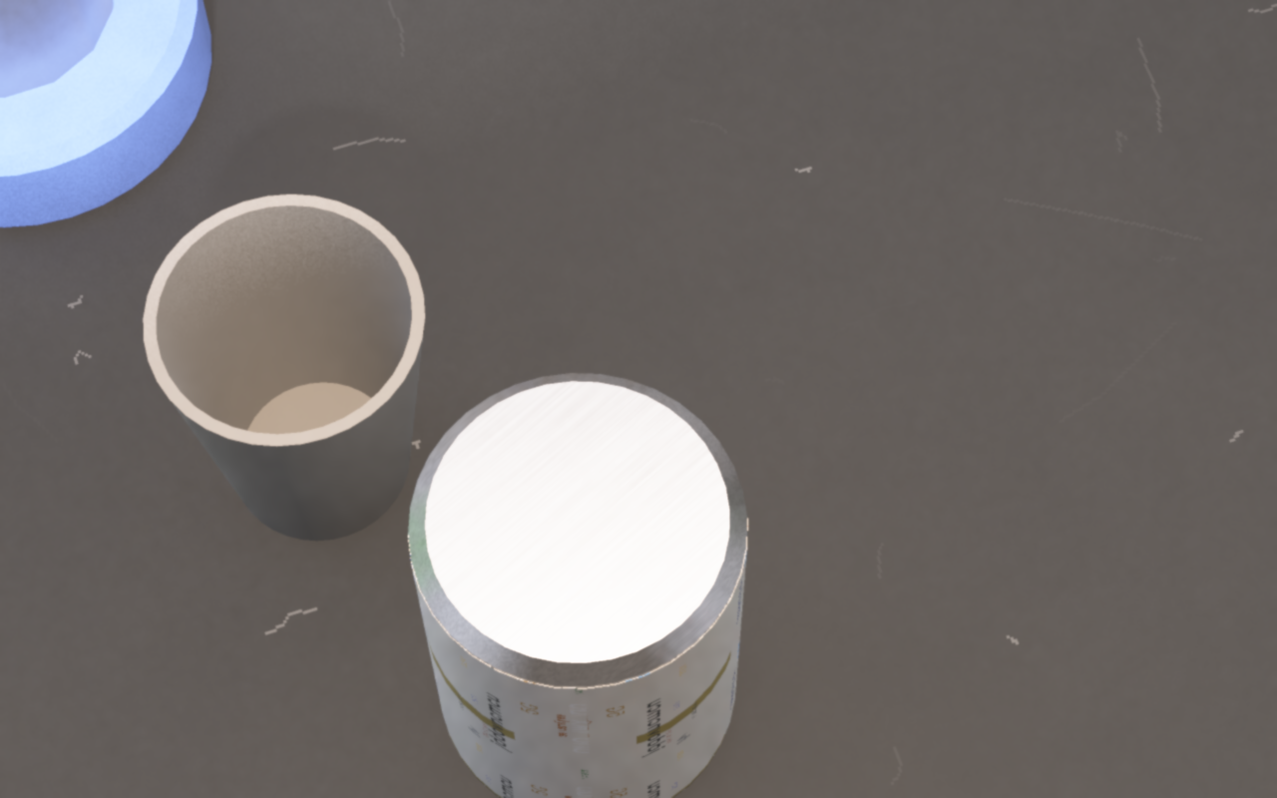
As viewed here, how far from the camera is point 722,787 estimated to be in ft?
2.295

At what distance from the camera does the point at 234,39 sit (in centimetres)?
79.3

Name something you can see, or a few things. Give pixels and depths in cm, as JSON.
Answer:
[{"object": "can", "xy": [582, 588], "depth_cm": 60.4}]

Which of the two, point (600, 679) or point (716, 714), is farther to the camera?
point (716, 714)

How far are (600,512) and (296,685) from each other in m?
0.135

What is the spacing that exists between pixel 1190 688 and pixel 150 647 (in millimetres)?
263

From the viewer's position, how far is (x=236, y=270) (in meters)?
0.692

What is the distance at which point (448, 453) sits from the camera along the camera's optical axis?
61.8 cm

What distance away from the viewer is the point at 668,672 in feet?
1.994

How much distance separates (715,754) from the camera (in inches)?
27.68

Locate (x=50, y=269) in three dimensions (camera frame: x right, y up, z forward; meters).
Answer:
(-0.159, 0.035, 0.762)

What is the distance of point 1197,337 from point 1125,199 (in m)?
0.045

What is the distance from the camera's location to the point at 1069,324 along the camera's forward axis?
753 mm

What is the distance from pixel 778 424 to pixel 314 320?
0.124 meters

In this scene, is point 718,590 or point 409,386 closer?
point 718,590

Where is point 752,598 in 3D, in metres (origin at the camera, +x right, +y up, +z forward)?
(0.029, -0.051, 0.721)

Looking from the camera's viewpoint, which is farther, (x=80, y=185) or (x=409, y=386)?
(x=80, y=185)

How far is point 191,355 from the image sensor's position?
690 millimetres
